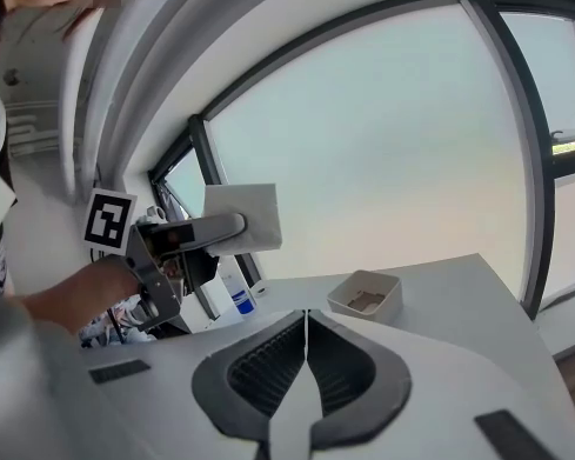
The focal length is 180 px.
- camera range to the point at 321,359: 0.09 metres
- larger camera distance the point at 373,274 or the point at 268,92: The point at 268,92
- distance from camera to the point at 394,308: 0.29 metres
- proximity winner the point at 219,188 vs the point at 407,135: The point at 219,188
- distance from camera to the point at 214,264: 0.26 metres
